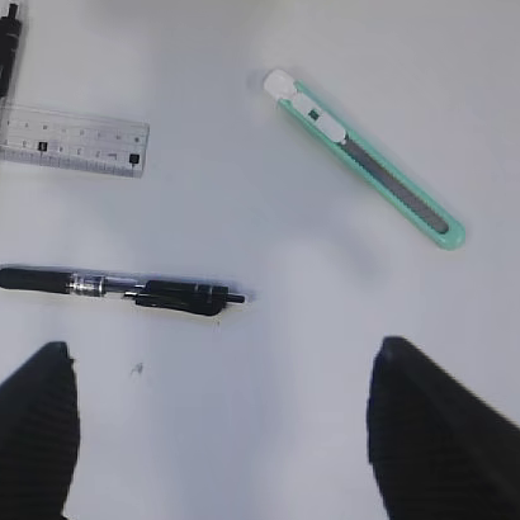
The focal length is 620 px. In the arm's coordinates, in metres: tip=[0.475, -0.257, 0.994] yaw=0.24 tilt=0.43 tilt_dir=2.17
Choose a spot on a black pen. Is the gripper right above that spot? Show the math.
Black pen: pixel (198, 298)
Where the gripper would land: (273, 265)
Gap right in the image ≈ -0.038 m
Gap up in the image ≈ -0.016 m
Image right, in the arm's axes = (cos(yaw), sin(yaw)) = (cos(0.24), sin(0.24)) = (0.971, 0.238)
Image up, in the arm's axes = (-sin(yaw), cos(yaw)) = (-0.238, 0.971)
Move = gap right × image right + gap up × image up = -0.038 × (0.971, 0.238) + (-0.016) × (-0.238, 0.971) = (-0.033, -0.025) m
Goal = tip + move = (0.475, -0.257) + (-0.033, -0.025) = (0.442, -0.282) m
Distance to move = √((-0.033)² + (-0.025)²) = 0.041 m
Lined up (within 0.02 m)? 0.041 ≥ 0.02, so no
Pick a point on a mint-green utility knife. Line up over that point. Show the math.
Mint-green utility knife: pixel (426, 213)
Where the gripper would land: (273, 265)
Gap right in the image ≈ 0.076 m
Gap up in the image ≈ 0.027 m
Image right, in the arm's axes = (cos(yaw), sin(yaw)) = (cos(0.24), sin(0.24)) = (0.971, 0.238)
Image up, in the arm's axes = (-sin(yaw), cos(yaw)) = (-0.238, 0.971)
Move = gap right × image right + gap up × image up = 0.076 × (0.971, 0.238) + 0.027 × (-0.238, 0.971) = (0.067, 0.044) m
Goal = tip + move = (0.475, -0.257) + (0.067, 0.044) = (0.542, -0.213) m
Distance to move = √(0.067² + 0.044²) = 0.080 m
Lined up already (within 0.02 m)? 0.080 ≥ 0.02, so no
